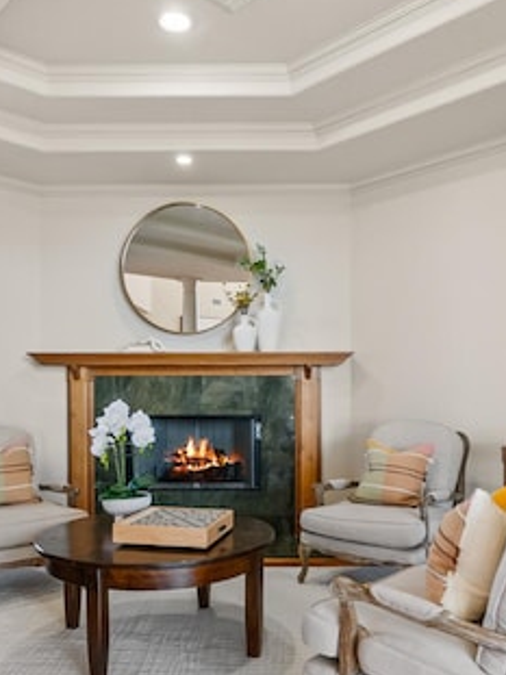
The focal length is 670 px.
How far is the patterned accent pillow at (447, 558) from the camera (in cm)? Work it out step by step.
Edge pixels: (461, 501), (438, 604)
Physical span ≈ 35.7 cm
Span in pixels = sqrt((461 - 438)^2 + (604 - 501)^2) = 106 px
Distance = focal length * physical span / span in pixels = 670 * 35.7 / 106 = 225.7 cm
